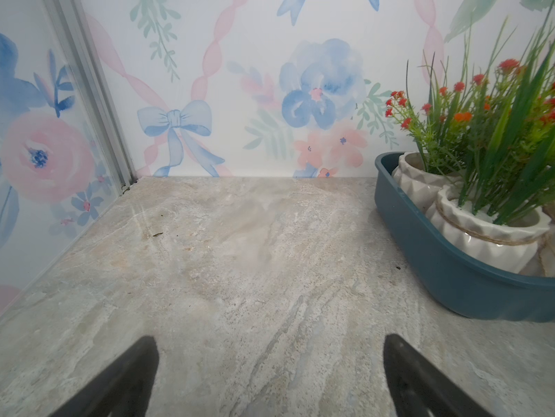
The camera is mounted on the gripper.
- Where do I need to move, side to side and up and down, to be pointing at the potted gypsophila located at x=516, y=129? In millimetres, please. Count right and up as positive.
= [+198, +59]
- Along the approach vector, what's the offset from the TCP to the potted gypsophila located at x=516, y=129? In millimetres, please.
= 133
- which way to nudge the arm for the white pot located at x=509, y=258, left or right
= right
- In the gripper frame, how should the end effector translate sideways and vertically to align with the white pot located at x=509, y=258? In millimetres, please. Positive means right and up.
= [+213, -39]
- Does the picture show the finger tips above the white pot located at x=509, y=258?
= no
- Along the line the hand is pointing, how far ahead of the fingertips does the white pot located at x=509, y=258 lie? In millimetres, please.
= 105
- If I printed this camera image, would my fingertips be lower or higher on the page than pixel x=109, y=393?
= higher
